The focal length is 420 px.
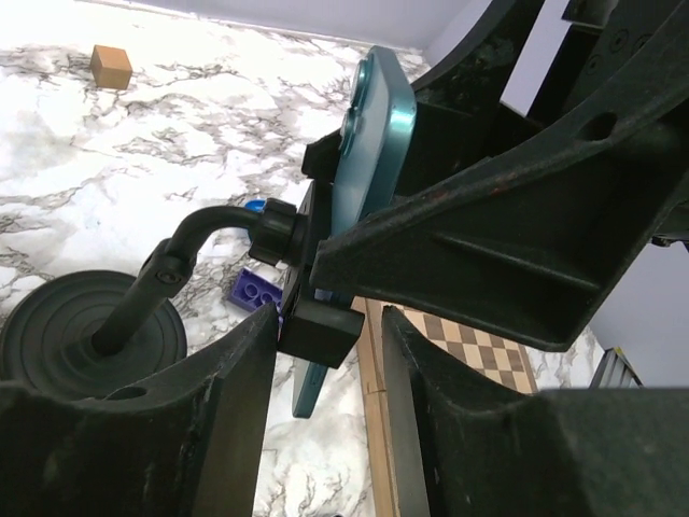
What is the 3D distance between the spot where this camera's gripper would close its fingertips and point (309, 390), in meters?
0.04

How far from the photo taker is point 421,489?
67 millimetres

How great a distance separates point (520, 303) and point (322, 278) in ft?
0.20

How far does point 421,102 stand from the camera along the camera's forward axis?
0.17m

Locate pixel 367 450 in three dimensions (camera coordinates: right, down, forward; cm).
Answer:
(1.9, 17.3, 38.9)

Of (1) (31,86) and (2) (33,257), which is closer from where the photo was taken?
(2) (33,257)

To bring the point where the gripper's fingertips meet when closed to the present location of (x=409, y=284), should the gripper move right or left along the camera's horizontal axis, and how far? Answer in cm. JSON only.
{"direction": "right", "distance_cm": 2.4}

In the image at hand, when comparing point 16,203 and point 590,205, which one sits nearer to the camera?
point 590,205

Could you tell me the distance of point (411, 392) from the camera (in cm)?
7.6

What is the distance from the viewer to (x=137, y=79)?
40.5 cm

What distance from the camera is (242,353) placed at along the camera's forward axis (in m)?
0.10

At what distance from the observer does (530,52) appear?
788 mm

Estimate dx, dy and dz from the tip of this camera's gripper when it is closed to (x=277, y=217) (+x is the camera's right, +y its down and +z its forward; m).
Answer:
(-0.021, -0.037, 0.013)

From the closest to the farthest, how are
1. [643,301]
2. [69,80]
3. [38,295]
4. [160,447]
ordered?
[160,447], [38,295], [69,80], [643,301]

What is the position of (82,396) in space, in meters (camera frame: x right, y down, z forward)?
(-0.165, 0.083, 0.259)

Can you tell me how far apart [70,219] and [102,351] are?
11.0cm

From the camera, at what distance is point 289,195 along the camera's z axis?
18.36 inches

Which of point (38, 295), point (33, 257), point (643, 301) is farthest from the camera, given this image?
point (643, 301)

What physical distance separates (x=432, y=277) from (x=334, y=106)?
52.7 cm

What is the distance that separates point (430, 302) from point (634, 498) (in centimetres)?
9.6

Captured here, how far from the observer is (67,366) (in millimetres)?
262

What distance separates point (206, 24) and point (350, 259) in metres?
0.51

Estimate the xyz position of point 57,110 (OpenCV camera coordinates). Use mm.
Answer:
(-238, -126, 342)

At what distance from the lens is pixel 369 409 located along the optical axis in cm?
40.1

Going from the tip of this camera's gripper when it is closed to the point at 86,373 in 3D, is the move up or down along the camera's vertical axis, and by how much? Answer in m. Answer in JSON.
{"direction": "down", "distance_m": 0.051}

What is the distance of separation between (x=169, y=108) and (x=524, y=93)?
0.68 meters

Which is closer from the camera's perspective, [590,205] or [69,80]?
[590,205]
